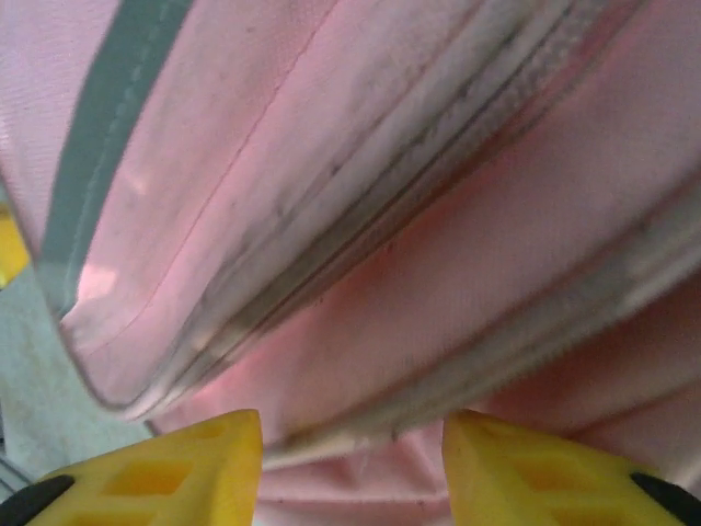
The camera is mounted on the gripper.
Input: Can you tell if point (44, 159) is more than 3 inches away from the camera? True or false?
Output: true
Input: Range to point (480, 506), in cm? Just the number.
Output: 6.7
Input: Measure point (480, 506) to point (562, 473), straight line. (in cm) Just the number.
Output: 1.5
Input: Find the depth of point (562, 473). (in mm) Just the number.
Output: 69
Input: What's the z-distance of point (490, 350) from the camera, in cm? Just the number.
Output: 7.0
